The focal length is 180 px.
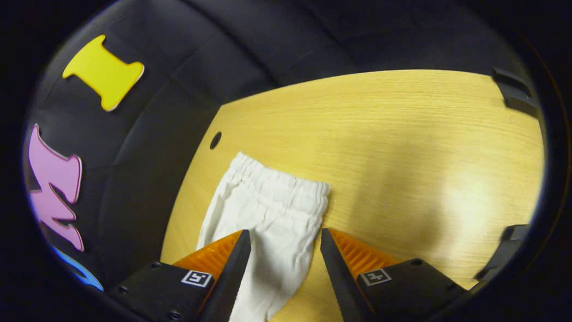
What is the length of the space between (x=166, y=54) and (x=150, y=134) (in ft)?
0.945

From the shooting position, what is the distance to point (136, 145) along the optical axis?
35.6 cm

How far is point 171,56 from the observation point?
1.176ft

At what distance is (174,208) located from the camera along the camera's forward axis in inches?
17.72

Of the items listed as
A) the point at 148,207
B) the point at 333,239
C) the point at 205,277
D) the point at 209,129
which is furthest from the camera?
the point at 209,129

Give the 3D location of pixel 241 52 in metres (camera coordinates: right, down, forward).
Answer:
(-0.166, -0.469, 0.531)

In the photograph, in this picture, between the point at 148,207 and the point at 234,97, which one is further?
the point at 234,97

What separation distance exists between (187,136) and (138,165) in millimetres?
188

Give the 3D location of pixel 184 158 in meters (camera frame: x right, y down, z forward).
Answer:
(-0.318, -0.007, 0.485)

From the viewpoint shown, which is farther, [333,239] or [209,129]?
[209,129]

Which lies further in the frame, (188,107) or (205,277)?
(188,107)

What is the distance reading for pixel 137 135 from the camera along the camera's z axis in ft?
1.155

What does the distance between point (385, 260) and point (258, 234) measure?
0.435 feet

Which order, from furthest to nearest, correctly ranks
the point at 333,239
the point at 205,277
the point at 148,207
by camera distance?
1. the point at 148,207
2. the point at 333,239
3. the point at 205,277

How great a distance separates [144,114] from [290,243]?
1.673 feet

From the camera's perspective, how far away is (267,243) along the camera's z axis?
0.162m

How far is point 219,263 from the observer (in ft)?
0.268

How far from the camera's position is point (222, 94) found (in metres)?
0.540

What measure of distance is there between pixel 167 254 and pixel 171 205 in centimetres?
18.6

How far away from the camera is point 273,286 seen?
0.454ft

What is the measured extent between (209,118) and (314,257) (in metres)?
0.545

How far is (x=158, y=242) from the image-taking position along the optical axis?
395 mm

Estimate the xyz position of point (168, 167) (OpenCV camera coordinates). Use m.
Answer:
(-0.358, 0.023, 0.448)
